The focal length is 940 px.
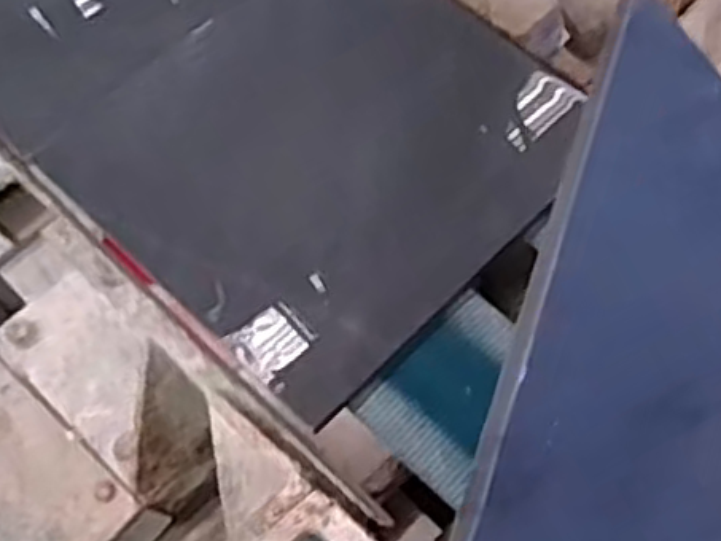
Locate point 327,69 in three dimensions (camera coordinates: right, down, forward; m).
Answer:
(-0.020, -0.155, 0.758)

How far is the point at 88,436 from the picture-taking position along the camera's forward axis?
1.044 meters

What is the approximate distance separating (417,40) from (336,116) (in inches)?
3.40

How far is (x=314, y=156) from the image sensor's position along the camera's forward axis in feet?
2.375

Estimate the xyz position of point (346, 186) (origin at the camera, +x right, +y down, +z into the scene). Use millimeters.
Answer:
(-6, -59, 696)

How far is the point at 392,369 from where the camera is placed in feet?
2.042

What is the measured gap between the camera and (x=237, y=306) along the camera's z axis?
25.82 inches

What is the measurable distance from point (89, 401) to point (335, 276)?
49.5 cm

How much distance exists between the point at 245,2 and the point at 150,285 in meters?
0.257

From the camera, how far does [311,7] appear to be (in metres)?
0.779

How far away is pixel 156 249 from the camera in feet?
2.271

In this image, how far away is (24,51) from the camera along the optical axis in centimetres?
78.6

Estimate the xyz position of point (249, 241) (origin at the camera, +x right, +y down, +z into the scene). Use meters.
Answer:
(-0.072, -0.019, 0.686)

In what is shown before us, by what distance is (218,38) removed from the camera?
78.6 cm

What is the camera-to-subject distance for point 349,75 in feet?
2.467

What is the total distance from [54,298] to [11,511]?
0.736 ft
